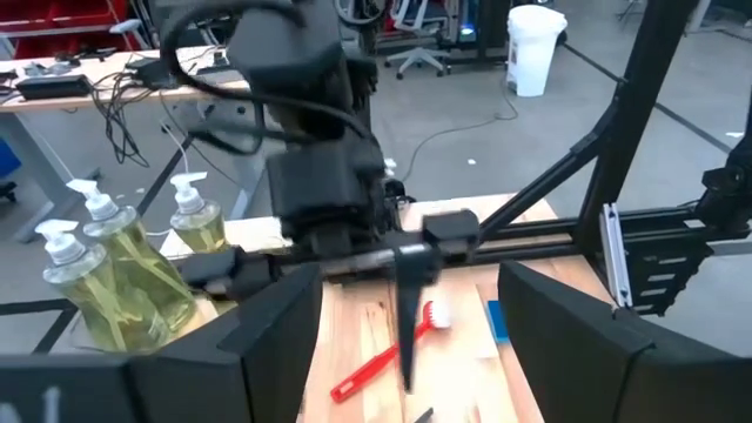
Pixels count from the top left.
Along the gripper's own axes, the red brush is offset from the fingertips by 6.7 cm right, 26.4 cm down and 34.9 cm forward.
